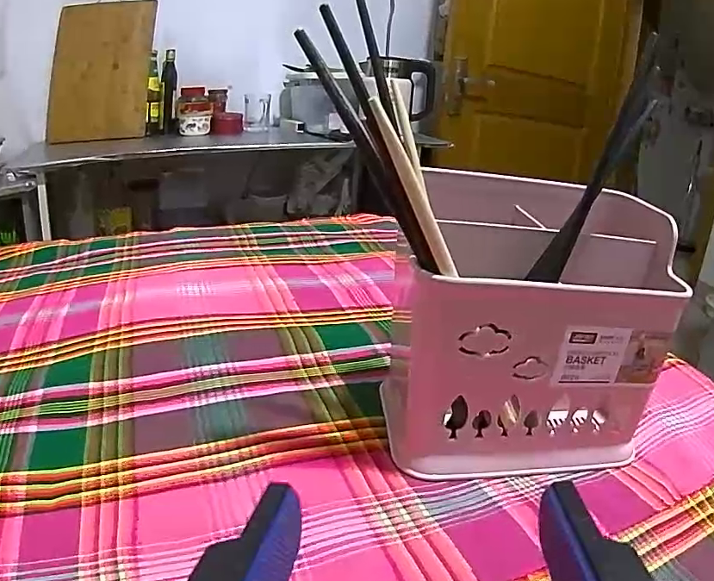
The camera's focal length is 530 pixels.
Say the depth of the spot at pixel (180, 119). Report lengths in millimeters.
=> 1447
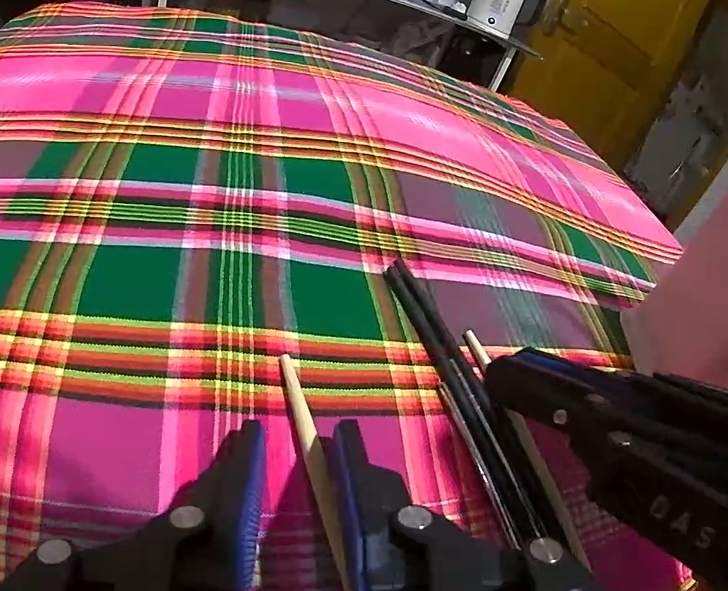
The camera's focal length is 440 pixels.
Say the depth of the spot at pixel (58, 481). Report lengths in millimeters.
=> 88
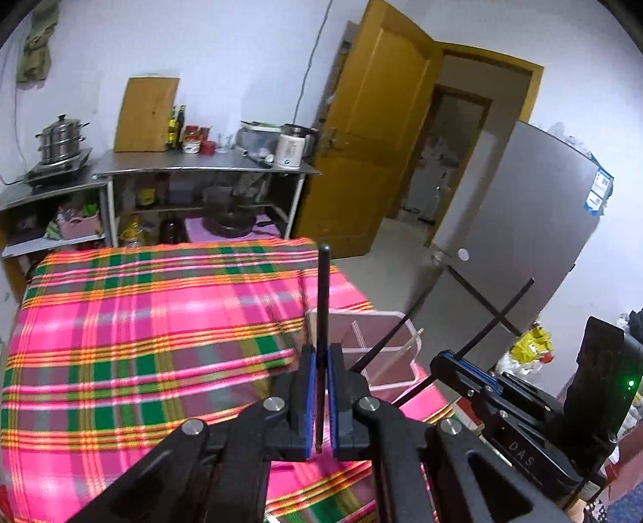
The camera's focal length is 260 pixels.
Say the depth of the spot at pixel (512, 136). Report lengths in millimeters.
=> 783
